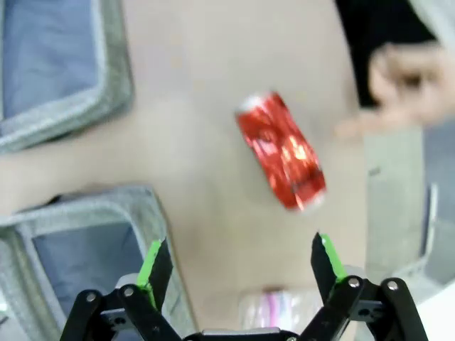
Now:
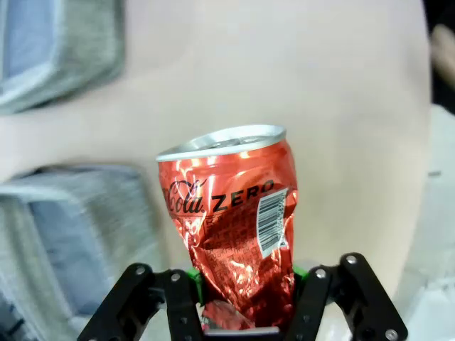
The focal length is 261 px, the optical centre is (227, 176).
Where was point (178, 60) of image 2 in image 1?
[178, 97]
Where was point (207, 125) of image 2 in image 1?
[206, 144]
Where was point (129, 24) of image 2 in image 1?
[134, 68]
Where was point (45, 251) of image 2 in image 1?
[51, 287]
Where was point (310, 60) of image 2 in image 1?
[273, 90]
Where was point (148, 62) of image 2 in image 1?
[154, 99]
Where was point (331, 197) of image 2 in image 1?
hidden
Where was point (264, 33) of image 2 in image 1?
[240, 74]
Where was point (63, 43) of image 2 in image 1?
[106, 78]
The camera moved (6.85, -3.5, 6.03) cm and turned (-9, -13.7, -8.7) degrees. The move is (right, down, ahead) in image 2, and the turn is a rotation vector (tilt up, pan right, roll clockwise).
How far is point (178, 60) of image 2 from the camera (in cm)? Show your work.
Match in image 1: (178, 97)
Lens distortion: too large to triangulate
Estimated depth ~ 20.0 cm
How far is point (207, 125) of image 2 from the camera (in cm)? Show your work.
Match in image 1: (206, 144)
Lens distortion: small
Without the rotation = (206, 144) rotated by (9, 13.7, 8.7) degrees = (278, 102)
Shift in x = 278 - 207 = 71 px
Pixels from centre = 278 - 227 = 51 px
Depth = (focal length * move right - pixels from centre * move ahead) / shift = (261 * 6.85 - 51 * 6.03) / 71 = (1787.85 - 307.53) / 71 = 1480.32 / 71 = 20.8 cm
